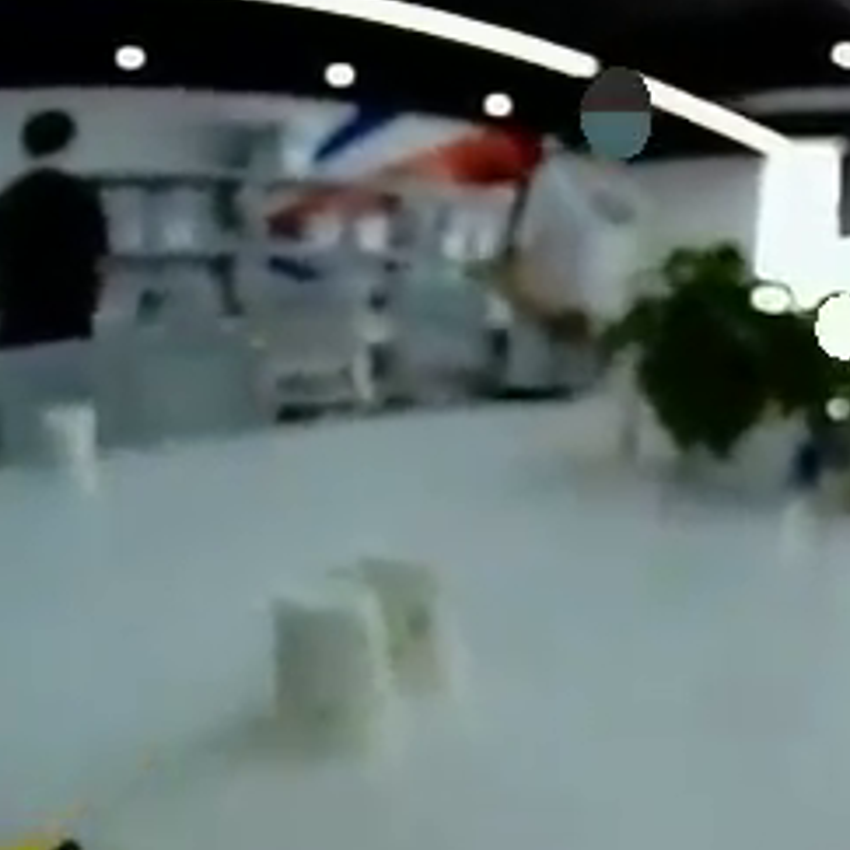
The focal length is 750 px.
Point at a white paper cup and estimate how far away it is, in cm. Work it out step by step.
Location: (334, 669)
Endpoints: (274, 664), (390, 664)
Span in pixels = 390 - 274 = 116 px
Actual span ~ 5.9 cm
Depth = focal length * actual span / span in pixels = 750 * 5.9 / 116 = 38.1 cm
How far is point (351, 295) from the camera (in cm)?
308.8
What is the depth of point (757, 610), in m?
0.57
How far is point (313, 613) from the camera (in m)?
0.36
